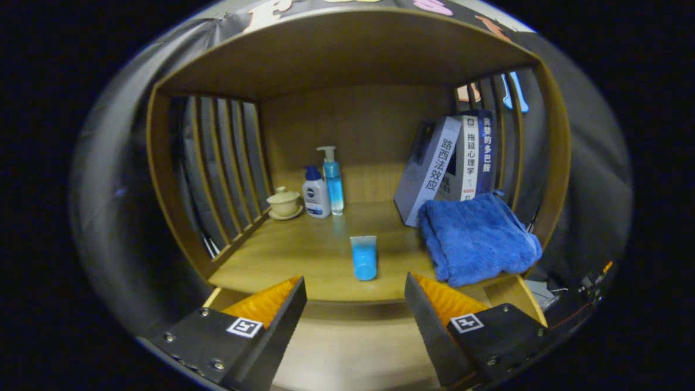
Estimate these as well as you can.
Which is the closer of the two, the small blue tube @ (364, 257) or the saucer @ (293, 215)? The small blue tube
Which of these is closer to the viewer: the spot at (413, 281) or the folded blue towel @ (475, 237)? The spot at (413, 281)
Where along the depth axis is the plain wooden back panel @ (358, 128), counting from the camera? Around 0.455 m
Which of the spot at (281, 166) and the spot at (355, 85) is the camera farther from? The spot at (281, 166)
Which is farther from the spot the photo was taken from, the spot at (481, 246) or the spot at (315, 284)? The spot at (315, 284)
